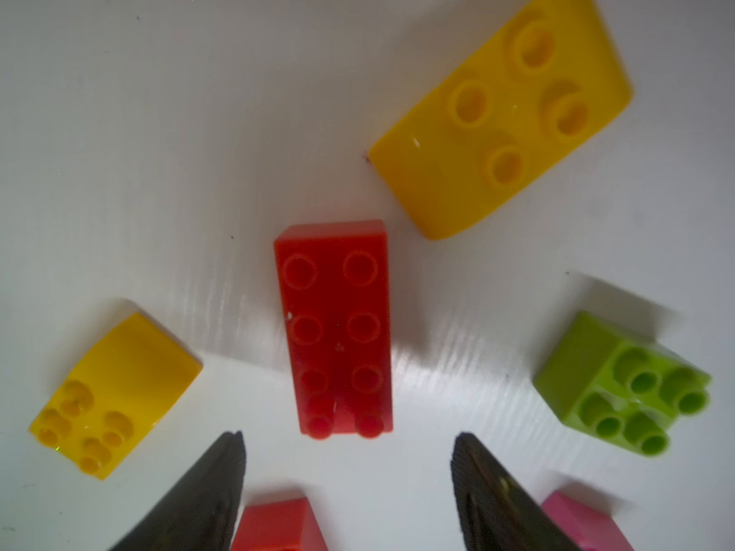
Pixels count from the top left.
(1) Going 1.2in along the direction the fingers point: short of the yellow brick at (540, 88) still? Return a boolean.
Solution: false
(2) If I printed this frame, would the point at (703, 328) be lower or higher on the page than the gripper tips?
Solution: higher
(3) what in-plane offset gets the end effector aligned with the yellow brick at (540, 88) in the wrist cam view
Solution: 1.7in right; 3.6in up
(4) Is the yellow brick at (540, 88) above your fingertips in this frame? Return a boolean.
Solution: true
